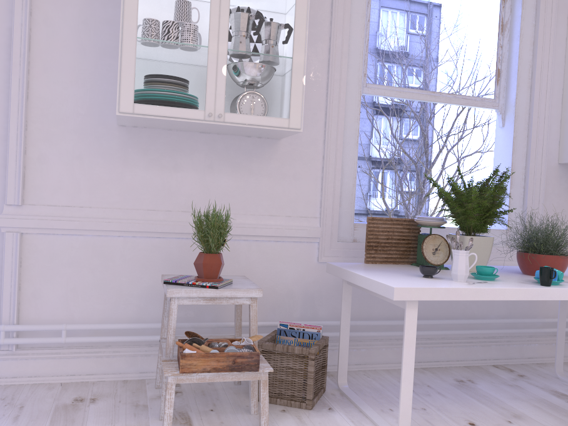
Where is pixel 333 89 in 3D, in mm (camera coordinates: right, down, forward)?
(267, -672, 3004)

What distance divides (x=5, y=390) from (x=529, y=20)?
3491 mm

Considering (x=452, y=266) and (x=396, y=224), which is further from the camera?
(x=396, y=224)

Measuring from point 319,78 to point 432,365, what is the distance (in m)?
1.74

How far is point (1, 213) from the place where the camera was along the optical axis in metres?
2.65

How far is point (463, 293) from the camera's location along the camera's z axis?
6.94 ft

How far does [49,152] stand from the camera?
265 centimetres

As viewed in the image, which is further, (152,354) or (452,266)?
(152,354)

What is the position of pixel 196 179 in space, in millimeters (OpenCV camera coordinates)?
(-446, -169, 2833)

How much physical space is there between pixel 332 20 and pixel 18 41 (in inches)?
61.0

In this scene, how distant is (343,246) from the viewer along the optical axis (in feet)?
10.0

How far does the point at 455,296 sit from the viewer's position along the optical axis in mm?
2106

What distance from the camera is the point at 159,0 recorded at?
7.77 feet

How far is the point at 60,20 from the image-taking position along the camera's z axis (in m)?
2.64

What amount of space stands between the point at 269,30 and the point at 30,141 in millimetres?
1222

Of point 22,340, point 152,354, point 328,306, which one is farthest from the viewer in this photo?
point 328,306

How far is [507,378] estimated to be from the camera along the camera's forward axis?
119 inches

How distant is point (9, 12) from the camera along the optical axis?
103 inches

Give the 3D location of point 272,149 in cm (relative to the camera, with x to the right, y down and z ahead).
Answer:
(-6, -33, 293)

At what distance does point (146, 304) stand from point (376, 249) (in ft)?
3.90

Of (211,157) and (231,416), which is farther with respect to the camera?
(211,157)

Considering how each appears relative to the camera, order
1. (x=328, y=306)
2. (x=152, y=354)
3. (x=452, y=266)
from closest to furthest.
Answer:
(x=452, y=266) → (x=152, y=354) → (x=328, y=306)

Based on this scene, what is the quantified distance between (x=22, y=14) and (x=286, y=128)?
1.32 meters
